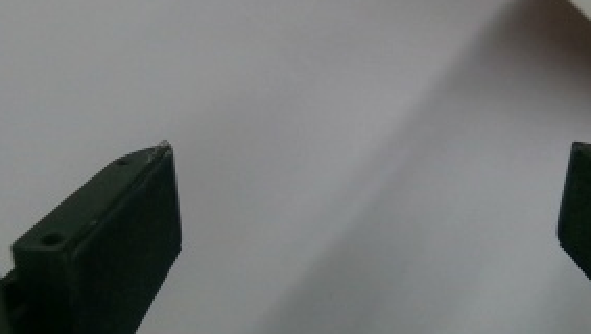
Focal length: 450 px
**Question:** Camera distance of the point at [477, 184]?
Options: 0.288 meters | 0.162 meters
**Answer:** 0.162 meters

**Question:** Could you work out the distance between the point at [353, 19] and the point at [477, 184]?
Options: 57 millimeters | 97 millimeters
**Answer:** 97 millimeters

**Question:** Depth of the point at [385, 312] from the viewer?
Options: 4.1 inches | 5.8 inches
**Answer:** 5.8 inches

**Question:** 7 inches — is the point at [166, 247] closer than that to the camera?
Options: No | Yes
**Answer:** Yes

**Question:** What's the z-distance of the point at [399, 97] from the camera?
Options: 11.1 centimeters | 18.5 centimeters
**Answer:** 18.5 centimeters

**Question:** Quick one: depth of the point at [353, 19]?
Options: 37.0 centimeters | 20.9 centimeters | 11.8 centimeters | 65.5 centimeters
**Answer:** 20.9 centimeters

